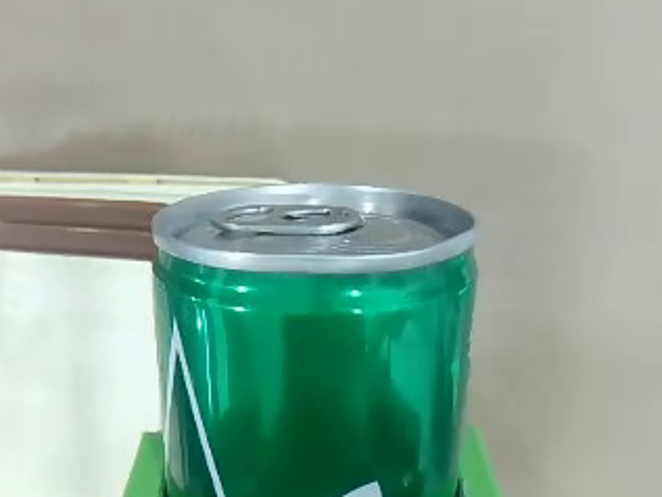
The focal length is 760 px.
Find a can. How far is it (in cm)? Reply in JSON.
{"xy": [314, 305], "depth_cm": 10.0}
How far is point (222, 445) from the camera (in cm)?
10.8
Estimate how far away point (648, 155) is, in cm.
36.3
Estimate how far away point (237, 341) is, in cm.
10.4
